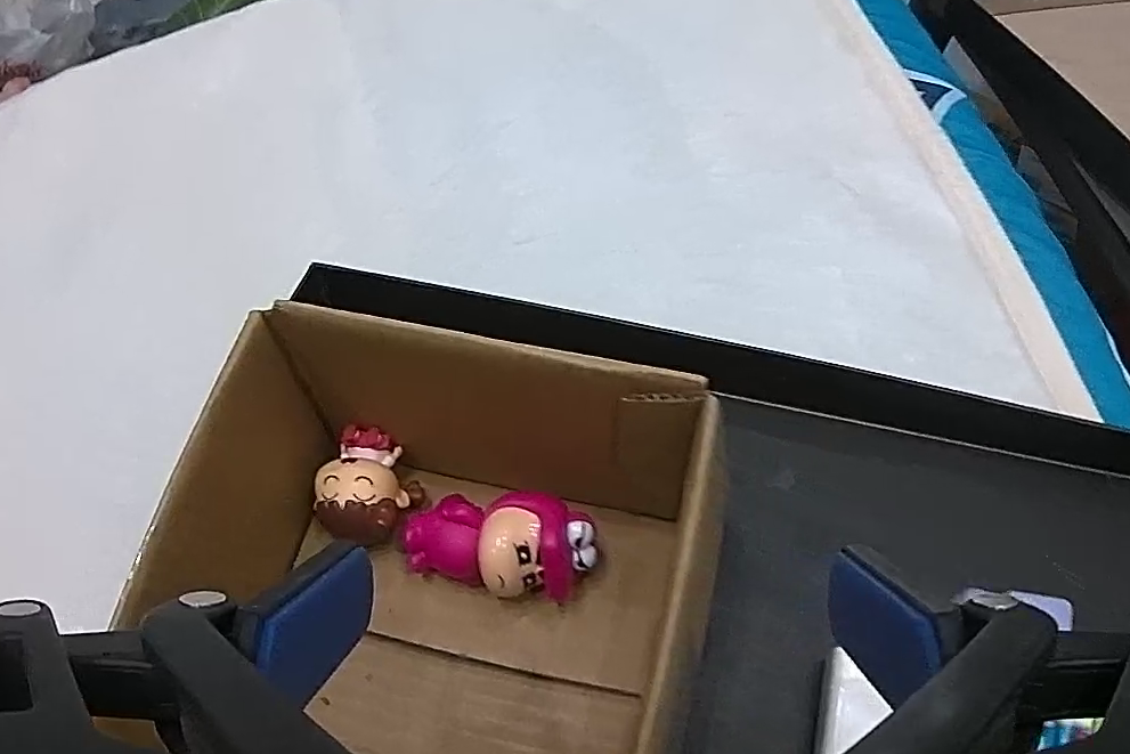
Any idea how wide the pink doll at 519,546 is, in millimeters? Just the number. 31
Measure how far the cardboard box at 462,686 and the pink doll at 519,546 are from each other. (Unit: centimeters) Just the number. 5.4
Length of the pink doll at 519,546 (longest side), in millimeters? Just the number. 63
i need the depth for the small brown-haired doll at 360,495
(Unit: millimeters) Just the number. 267
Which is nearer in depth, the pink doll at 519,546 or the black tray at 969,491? pink doll
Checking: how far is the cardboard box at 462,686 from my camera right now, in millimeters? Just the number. 261
